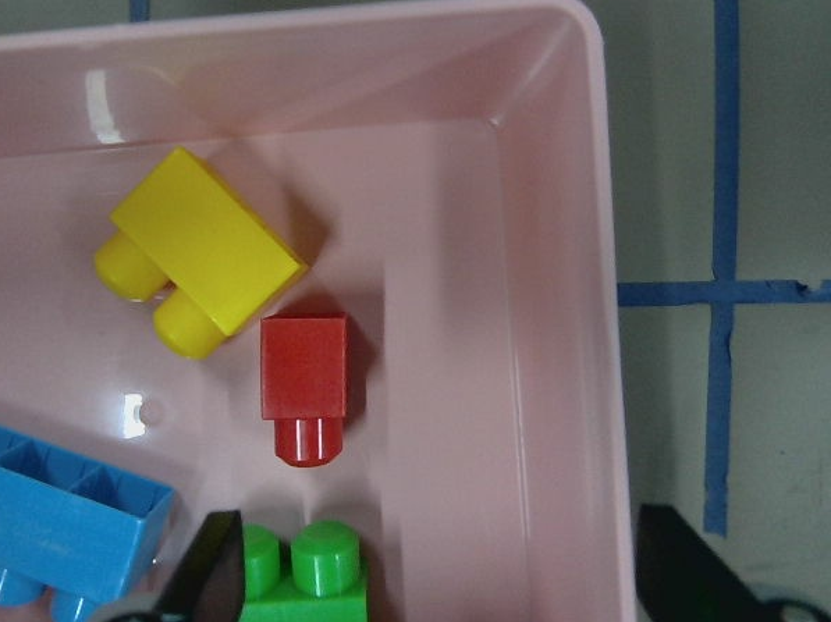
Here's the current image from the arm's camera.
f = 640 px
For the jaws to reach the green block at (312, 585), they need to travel 0.04 metres to the left, 0.06 metres down and 0.08 metres forward.
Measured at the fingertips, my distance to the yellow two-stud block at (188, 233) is 0.14 metres.
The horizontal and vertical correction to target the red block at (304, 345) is 0.04 metres to the left and 0.03 metres up.
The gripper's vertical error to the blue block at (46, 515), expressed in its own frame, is 0.03 metres down.
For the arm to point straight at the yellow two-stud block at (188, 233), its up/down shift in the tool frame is 0.07 metres up.
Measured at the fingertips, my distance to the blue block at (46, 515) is 0.16 metres.
